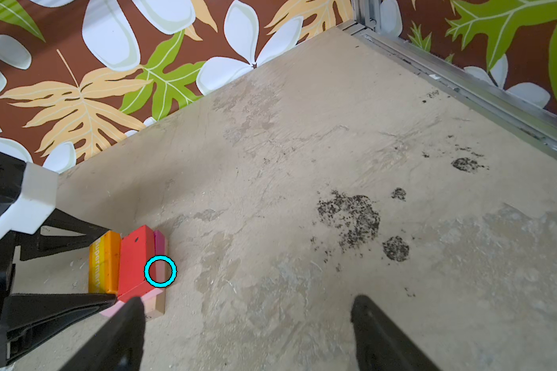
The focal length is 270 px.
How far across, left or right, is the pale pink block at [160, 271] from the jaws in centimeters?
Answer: Left by 7.9 centimetres.
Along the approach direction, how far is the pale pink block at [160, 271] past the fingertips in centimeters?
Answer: 12.0 centimetres.
